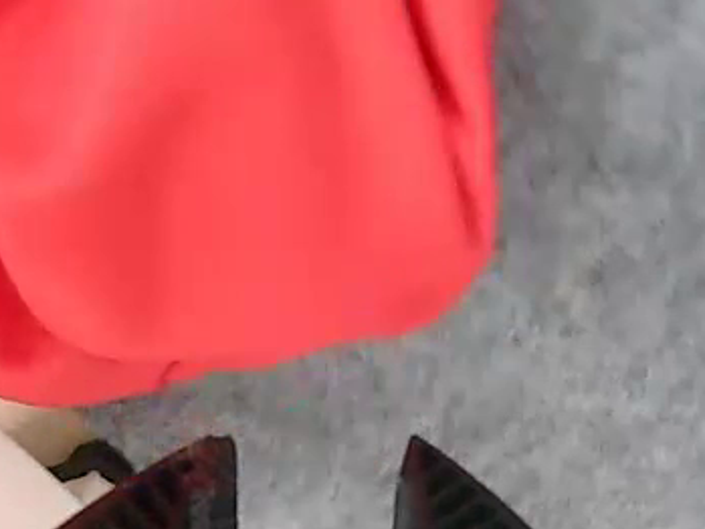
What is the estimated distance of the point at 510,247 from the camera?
7.17 inches

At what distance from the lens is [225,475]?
0.122 m

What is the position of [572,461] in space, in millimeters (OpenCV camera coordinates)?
(49, 44, 204)

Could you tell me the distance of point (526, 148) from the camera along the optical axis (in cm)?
17.3

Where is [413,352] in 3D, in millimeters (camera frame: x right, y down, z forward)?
(13, 19, 195)

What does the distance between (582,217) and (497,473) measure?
0.065 meters

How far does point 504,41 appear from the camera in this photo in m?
0.164

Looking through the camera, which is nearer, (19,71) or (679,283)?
(19,71)

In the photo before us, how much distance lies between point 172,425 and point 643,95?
0.121 metres

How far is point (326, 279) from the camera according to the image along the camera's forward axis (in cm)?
17.0

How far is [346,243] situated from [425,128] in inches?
0.99

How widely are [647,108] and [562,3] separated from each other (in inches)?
0.97

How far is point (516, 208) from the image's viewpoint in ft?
0.586

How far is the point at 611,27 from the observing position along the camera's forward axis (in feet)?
0.533

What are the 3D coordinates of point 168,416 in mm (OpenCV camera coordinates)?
(-42, 35, 207)

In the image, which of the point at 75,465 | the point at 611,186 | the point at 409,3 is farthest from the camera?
the point at 75,465

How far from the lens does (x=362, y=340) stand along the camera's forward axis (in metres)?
0.194

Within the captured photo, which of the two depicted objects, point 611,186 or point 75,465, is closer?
point 611,186

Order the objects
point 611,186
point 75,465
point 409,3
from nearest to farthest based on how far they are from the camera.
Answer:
1. point 409,3
2. point 611,186
3. point 75,465

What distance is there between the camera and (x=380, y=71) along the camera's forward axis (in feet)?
0.508

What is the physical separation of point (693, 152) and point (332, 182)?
0.066 meters

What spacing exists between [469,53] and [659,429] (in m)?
0.095
